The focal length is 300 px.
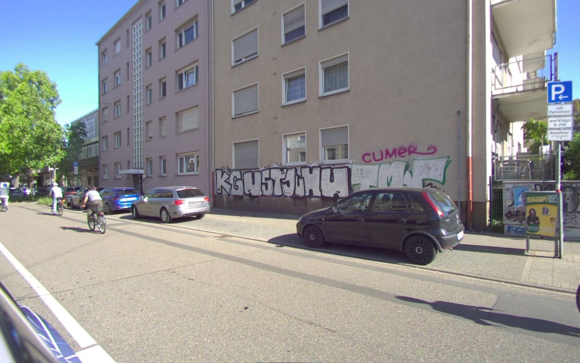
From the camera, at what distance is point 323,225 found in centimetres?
702

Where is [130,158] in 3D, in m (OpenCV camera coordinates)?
(-13.01, -1.78, 25.39)

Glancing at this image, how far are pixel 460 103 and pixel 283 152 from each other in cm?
728

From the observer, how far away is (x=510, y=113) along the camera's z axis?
37.6 feet

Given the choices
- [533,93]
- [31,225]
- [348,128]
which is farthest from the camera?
[31,225]

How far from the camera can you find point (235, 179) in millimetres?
16194

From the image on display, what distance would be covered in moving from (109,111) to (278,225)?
25.9 metres

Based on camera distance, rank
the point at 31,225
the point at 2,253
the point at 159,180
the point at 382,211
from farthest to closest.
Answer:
the point at 159,180
the point at 31,225
the point at 2,253
the point at 382,211

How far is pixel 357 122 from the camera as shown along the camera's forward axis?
37.3 ft

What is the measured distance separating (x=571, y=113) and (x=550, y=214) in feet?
6.35

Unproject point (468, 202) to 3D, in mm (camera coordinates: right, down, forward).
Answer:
(5396, 628, 8886)

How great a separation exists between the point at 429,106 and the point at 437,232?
568 centimetres

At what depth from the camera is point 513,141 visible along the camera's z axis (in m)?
14.0

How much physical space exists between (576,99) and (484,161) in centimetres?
301

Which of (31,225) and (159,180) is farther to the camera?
(159,180)

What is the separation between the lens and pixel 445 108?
9.36 metres

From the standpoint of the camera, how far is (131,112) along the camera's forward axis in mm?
25403

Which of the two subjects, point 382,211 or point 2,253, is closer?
point 382,211

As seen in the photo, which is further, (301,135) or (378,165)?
(301,135)

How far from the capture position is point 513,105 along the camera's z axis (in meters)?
10.1

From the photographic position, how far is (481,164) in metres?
8.76

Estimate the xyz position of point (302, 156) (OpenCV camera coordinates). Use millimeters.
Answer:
(749, -1032, 13281)

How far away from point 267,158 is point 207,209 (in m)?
3.77
